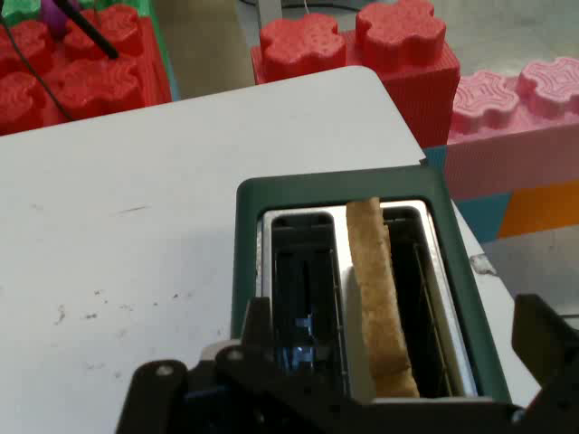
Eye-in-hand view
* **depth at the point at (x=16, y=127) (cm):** 80.2
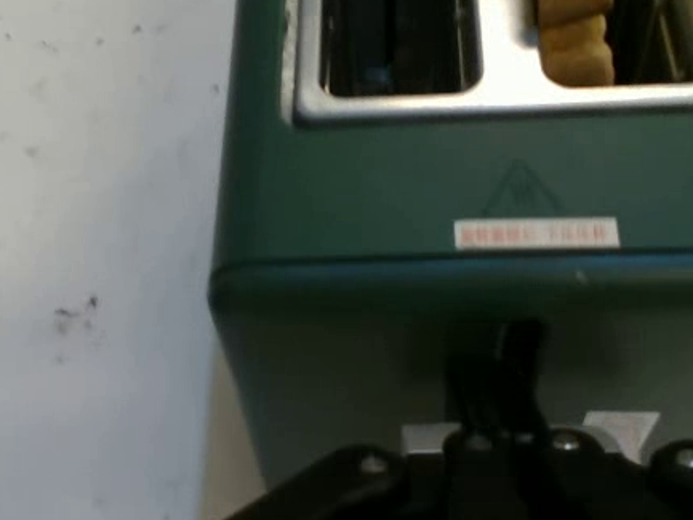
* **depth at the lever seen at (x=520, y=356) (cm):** 19.0
